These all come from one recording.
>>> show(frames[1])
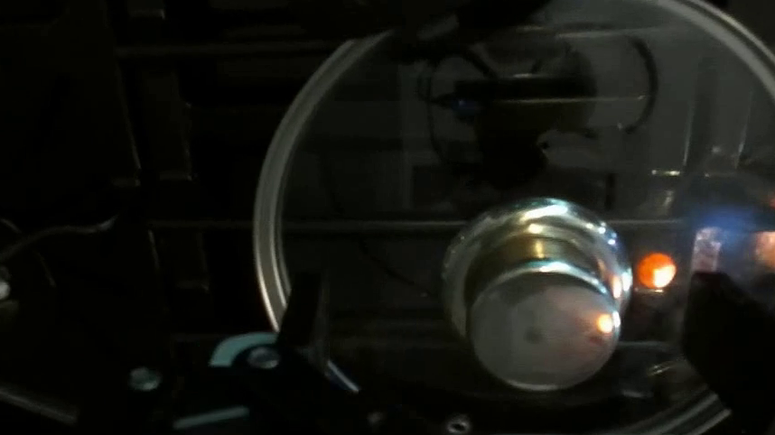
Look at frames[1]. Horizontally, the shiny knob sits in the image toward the right.
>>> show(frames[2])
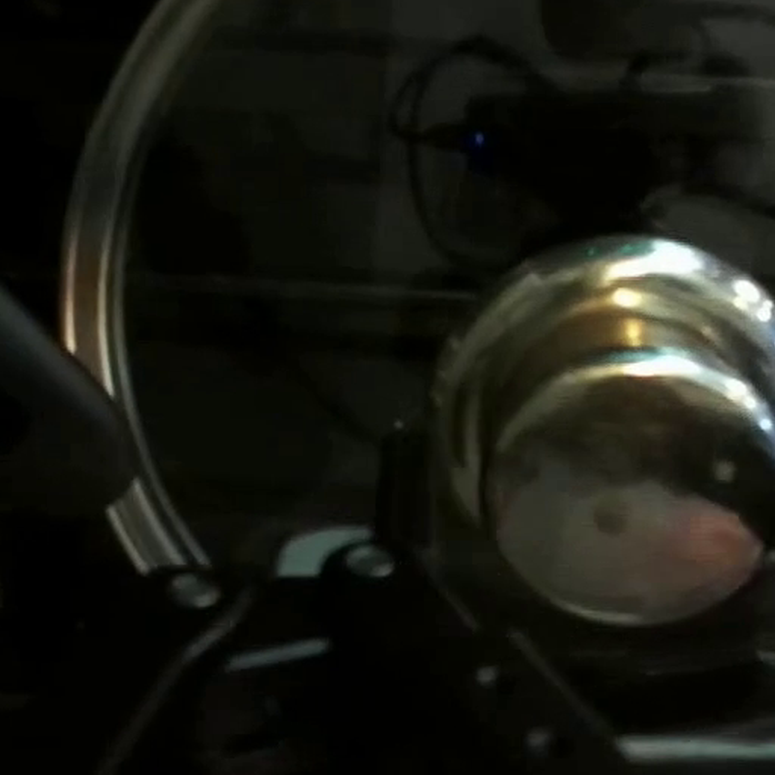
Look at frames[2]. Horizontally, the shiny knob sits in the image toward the right.
